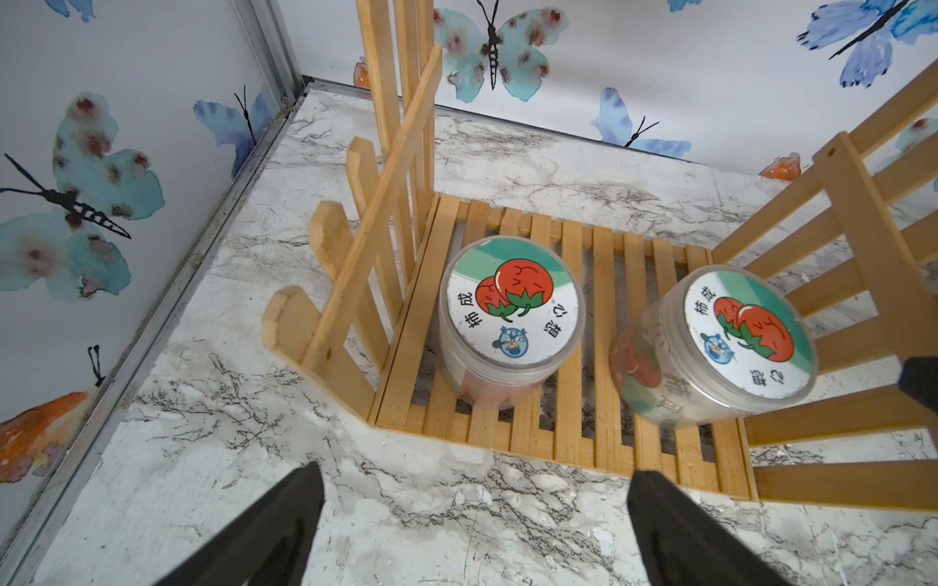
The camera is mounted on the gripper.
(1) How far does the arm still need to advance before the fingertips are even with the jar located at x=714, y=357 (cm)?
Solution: About 8.2 cm
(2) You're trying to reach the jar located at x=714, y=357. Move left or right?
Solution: Right
